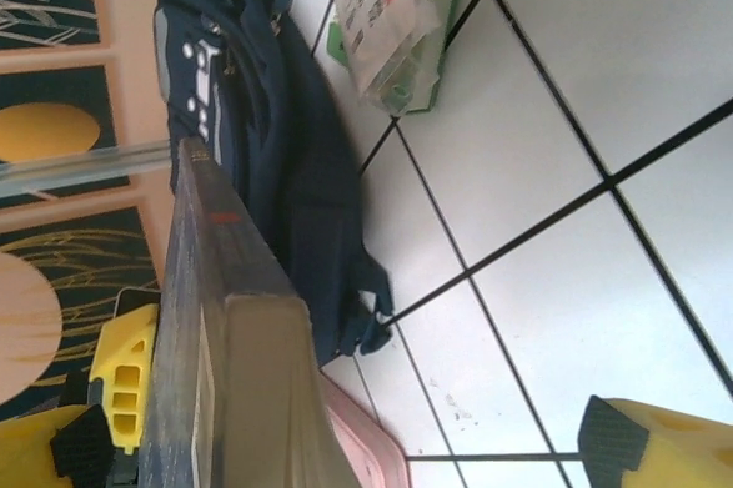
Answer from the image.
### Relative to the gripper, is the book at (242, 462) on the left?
yes

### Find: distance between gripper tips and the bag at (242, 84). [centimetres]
33.2 centimetres in a straight line.

